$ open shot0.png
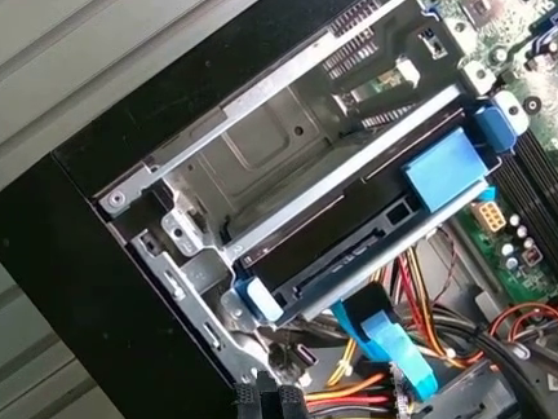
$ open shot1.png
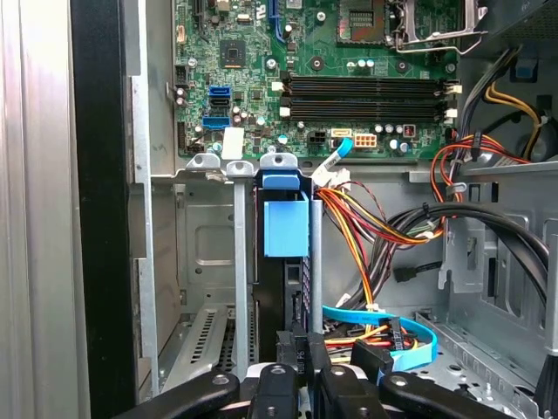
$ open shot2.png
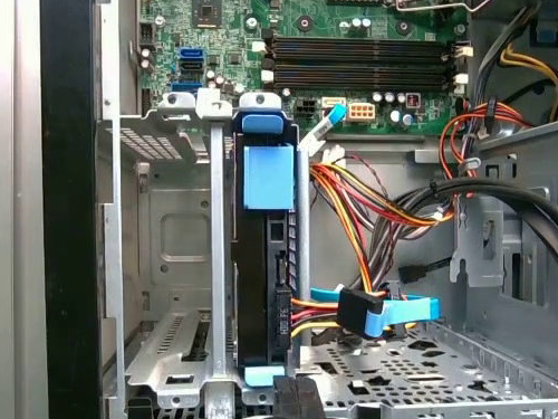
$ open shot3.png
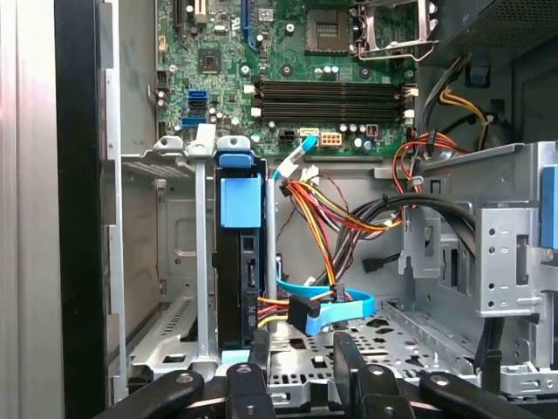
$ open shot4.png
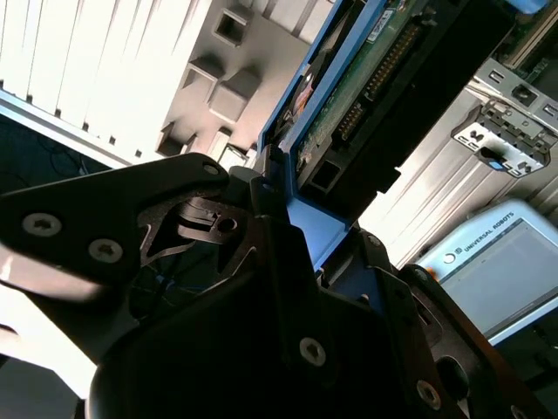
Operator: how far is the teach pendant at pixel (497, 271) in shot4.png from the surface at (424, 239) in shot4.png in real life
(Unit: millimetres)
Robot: 117 millimetres
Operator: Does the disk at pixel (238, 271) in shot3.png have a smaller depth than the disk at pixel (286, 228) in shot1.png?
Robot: no
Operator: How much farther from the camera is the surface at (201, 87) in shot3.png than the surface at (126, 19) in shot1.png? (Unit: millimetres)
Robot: 182 millimetres
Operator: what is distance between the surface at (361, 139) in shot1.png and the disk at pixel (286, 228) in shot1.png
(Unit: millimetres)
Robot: 168 millimetres
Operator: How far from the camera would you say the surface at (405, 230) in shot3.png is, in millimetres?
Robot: 297 millimetres
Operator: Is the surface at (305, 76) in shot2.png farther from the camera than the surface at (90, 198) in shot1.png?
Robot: yes
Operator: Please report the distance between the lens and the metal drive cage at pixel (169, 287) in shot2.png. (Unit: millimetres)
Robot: 334 millimetres
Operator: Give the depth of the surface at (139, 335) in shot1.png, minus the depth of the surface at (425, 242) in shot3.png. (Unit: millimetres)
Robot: -148 millimetres
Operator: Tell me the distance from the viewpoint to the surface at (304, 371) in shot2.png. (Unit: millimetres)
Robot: 231 millimetres
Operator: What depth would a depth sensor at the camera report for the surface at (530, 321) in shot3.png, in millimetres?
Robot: 201 millimetres
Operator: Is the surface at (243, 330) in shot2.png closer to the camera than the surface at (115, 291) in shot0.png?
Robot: no
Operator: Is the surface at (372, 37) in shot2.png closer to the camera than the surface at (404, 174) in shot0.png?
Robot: no
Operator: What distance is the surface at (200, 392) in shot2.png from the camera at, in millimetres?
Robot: 183 millimetres
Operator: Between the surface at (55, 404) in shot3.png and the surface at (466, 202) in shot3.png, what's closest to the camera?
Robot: the surface at (466, 202) in shot3.png
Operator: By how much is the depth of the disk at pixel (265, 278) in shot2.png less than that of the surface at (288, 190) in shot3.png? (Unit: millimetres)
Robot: 109 millimetres
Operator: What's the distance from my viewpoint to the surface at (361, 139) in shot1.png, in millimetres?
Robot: 298 millimetres
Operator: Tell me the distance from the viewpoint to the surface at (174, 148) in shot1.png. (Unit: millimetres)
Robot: 297 millimetres
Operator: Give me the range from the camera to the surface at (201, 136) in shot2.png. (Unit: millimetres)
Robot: 244 millimetres
